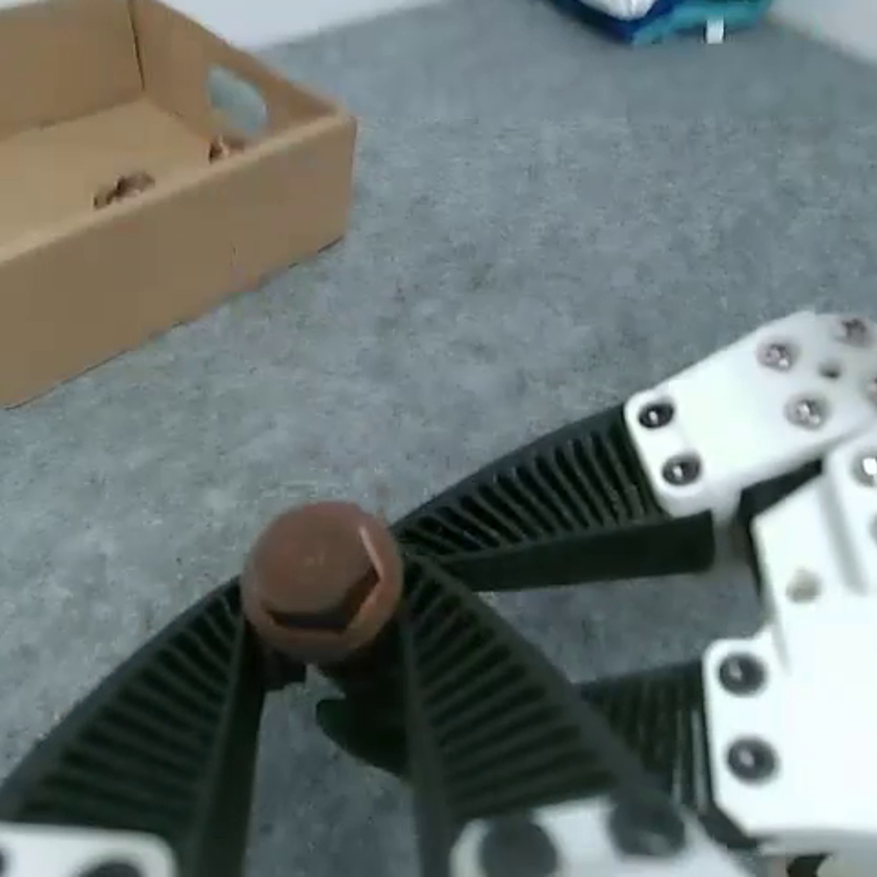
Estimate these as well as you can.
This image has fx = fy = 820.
A grasp on the bolt seen at (320, 570) requires a jaw opening of about 2.3 cm.
The bolt seen at (320, 570) sits 11.5 cm from the camera.
